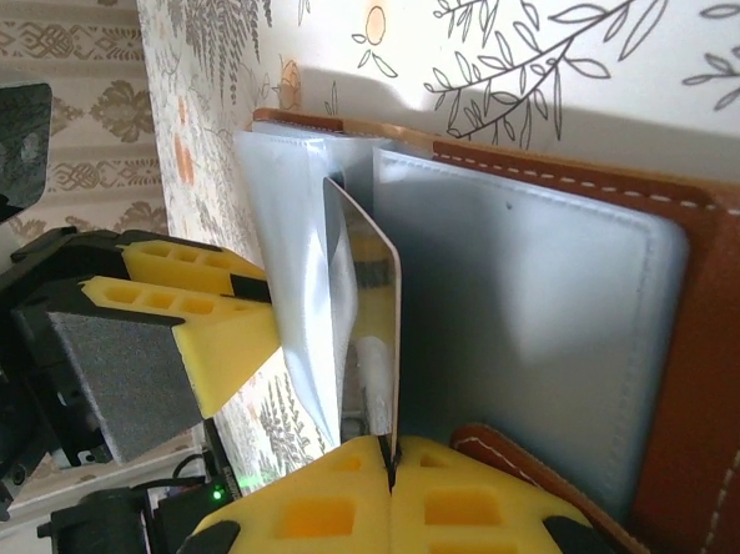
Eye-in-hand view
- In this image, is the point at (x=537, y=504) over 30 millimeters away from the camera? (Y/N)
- Y
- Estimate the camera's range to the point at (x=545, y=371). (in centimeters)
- 7.3 centimeters
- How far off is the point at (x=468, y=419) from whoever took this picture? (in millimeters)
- 93 millimeters
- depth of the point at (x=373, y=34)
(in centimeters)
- 10.9 centimeters
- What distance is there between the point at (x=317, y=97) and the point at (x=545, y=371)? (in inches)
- 4.1 inches
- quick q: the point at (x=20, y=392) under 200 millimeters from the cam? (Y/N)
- Y
